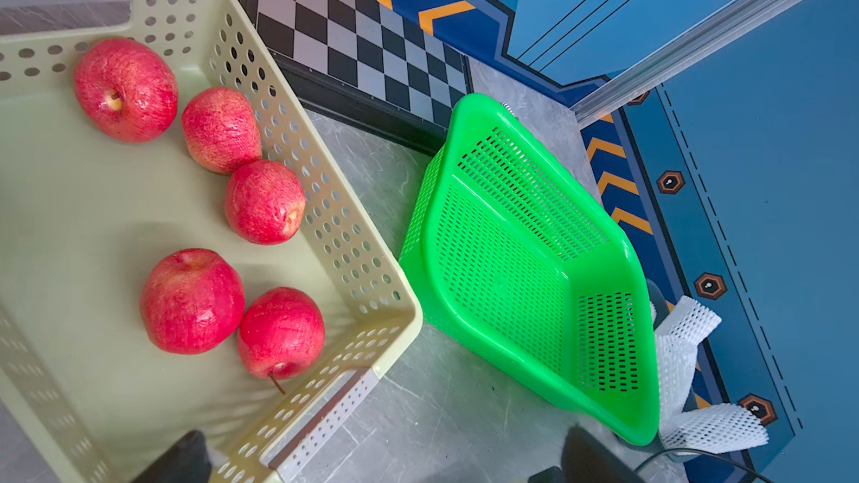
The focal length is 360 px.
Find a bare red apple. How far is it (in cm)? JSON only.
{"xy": [126, 89], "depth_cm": 23.8}
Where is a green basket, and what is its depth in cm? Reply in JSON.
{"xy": [520, 265], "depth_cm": 51.7}
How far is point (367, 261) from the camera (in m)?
0.296
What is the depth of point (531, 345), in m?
0.475
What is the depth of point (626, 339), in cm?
47.9
